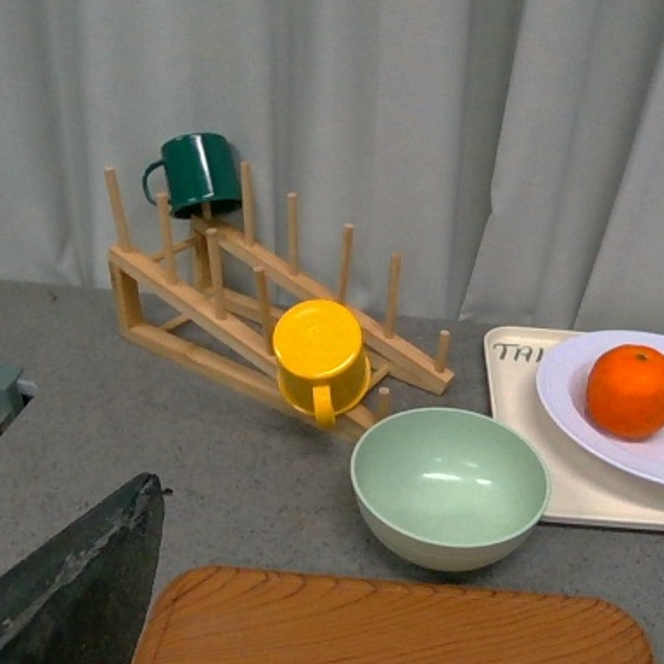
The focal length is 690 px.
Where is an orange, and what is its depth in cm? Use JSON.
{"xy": [632, 393], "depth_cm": 55.8}
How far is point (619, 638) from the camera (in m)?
0.42
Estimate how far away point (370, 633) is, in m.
0.42
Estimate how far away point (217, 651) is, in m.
0.40
